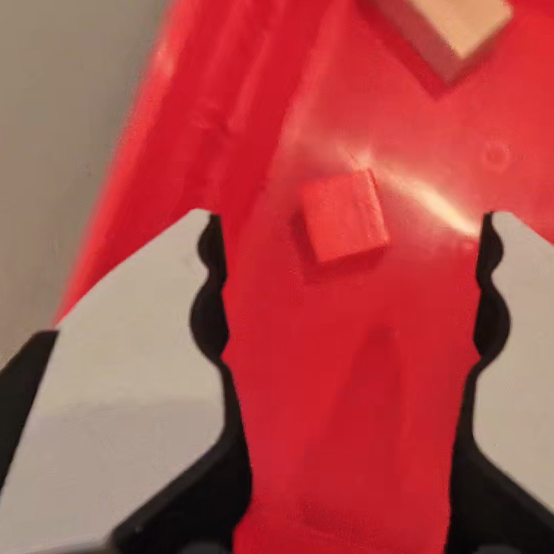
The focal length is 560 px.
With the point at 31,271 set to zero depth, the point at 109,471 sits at -18.5 cm.
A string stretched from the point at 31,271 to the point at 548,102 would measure 23.7 cm.
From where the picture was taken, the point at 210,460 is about 7.2 cm away.
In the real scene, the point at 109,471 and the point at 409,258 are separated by 18.4 cm, point to point.
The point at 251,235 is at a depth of 24.4 cm.
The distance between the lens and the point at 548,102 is 23.1 cm.
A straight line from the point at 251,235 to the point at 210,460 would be 17.7 cm long.
